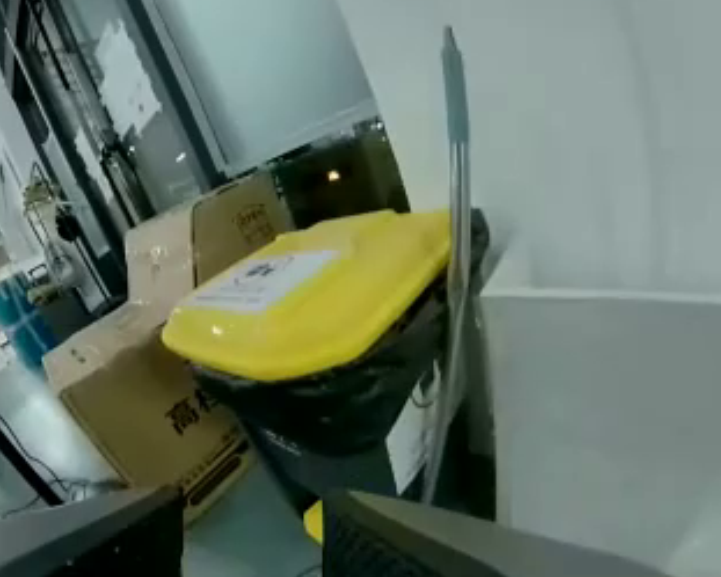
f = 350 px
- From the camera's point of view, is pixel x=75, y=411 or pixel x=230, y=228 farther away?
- Pixel x=230, y=228.
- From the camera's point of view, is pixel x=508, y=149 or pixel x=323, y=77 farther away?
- Pixel x=323, y=77.
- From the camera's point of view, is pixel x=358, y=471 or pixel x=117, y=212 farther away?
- Pixel x=117, y=212.
